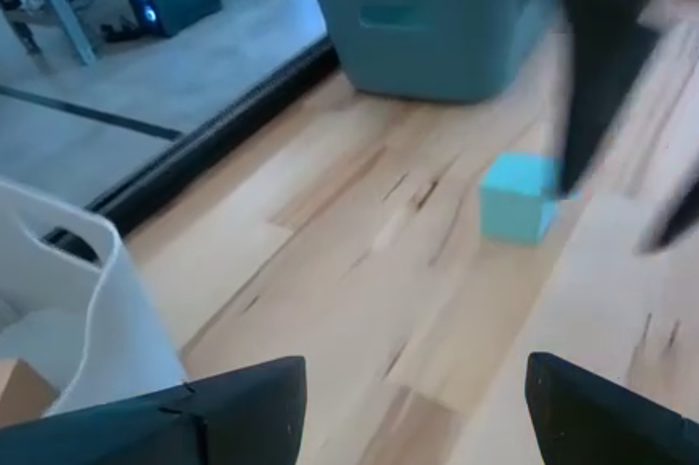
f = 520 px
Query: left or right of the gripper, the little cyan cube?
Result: Right
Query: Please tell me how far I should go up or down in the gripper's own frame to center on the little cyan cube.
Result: Up: 1.4 centimetres
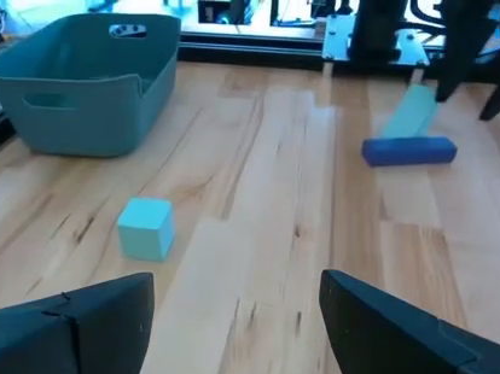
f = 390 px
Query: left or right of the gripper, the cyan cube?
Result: Left
